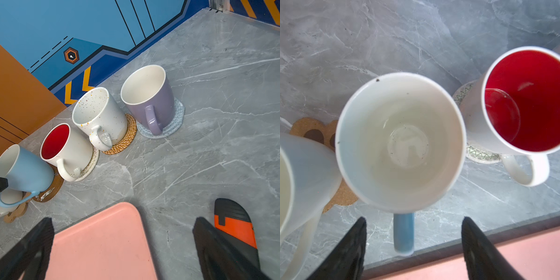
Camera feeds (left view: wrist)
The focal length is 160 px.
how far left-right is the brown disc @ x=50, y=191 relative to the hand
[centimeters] left: 17.6 centimeters
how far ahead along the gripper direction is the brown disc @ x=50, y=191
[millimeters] roughly 220 millimeters
